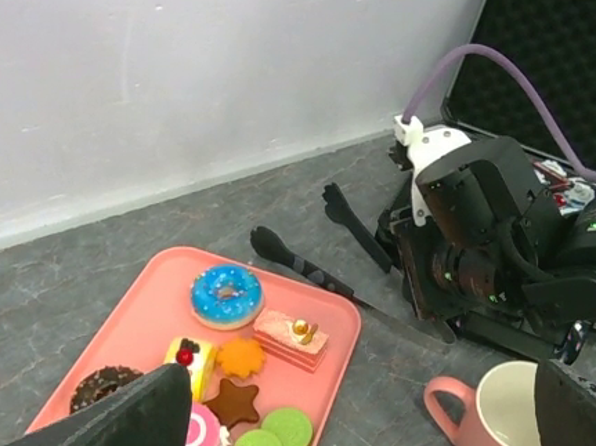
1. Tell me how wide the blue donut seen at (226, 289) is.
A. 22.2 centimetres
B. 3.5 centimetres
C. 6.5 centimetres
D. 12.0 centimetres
C
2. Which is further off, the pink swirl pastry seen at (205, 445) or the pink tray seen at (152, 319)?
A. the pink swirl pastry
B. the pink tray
B
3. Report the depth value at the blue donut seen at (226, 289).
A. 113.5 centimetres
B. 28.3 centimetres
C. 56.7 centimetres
C
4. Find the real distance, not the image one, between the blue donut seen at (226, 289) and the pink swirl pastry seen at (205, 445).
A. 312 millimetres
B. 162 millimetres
B
